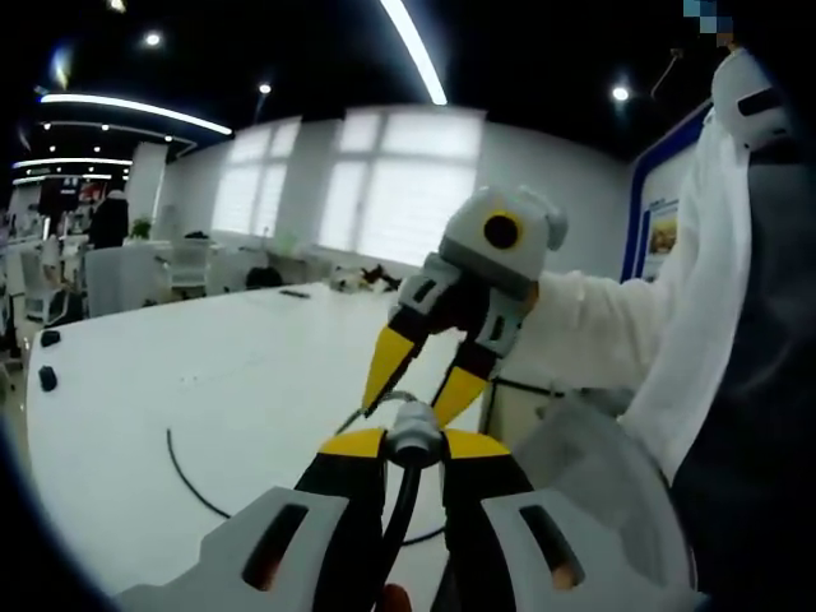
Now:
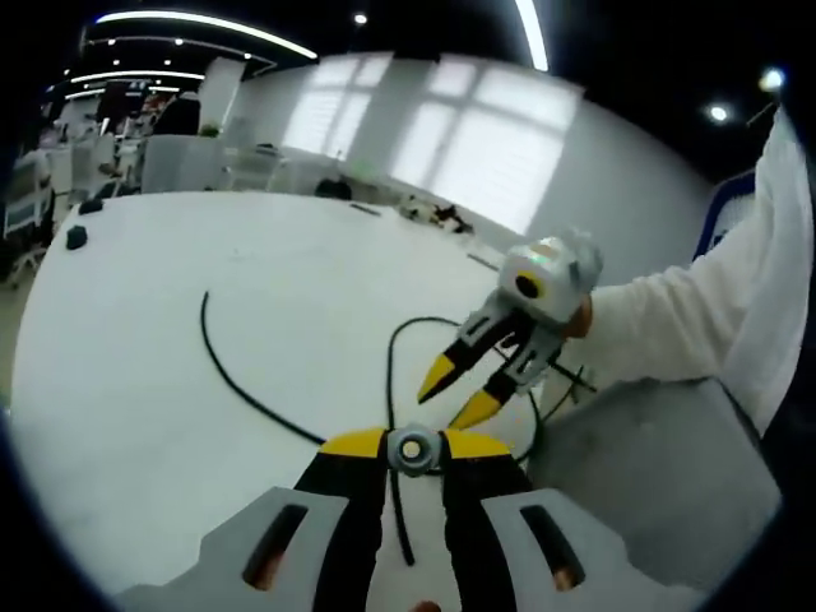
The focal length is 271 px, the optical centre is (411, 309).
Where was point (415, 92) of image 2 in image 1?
[326, 153]
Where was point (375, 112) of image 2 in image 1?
[293, 181]
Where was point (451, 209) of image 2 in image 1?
[379, 269]
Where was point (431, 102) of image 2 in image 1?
[343, 161]
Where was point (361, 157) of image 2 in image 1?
[286, 231]
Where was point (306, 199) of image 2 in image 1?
[241, 296]
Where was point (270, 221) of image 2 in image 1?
[207, 335]
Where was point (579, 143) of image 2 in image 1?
[491, 167]
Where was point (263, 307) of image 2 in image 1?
[216, 435]
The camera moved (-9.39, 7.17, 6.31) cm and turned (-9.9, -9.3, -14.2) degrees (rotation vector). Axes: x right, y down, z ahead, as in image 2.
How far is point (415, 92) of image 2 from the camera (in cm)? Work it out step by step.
Same point in image 1: (326, 153)
Lens distortion: too large to triangulate
Depth by eye ~ 233.8 cm
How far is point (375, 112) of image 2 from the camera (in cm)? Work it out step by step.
Same point in image 1: (293, 181)
Lens distortion: too large to triangulate
Depth by eye ~ 260.7 cm
